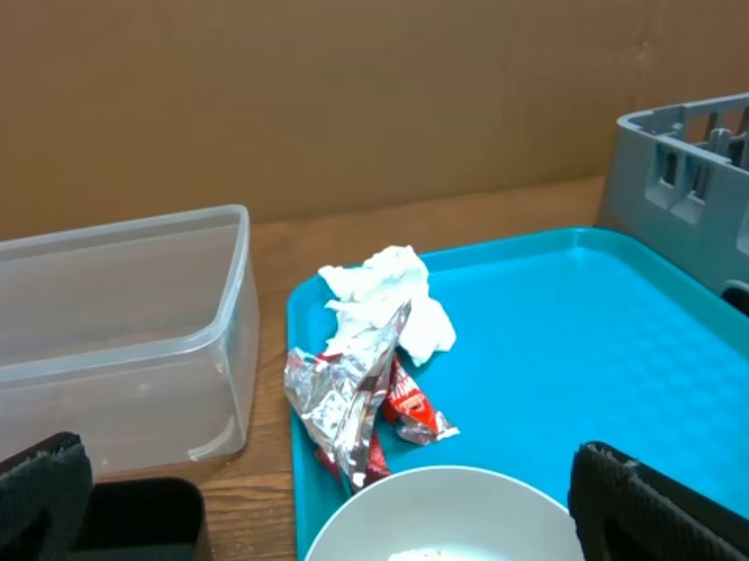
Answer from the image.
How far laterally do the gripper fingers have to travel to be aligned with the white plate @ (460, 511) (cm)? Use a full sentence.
Lining my fingers up with the white plate @ (460, 511) takes a sideways move of 6 cm right.
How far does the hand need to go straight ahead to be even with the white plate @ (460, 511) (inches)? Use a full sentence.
Measured along the approach axis, the fingertips are short of the white plate @ (460, 511) by 3 in.
